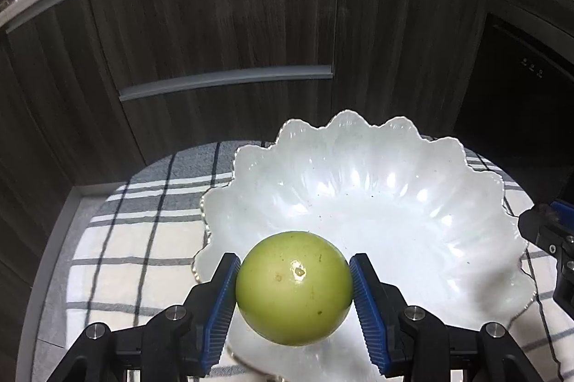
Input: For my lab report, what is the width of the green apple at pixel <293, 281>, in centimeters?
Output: Around 4.3 centimeters
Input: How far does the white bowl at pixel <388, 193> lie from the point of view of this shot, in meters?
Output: Around 0.299 meters
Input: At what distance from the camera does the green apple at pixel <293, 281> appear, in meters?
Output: Around 0.091 meters
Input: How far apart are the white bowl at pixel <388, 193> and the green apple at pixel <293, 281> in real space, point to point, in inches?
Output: Around 9.2 inches
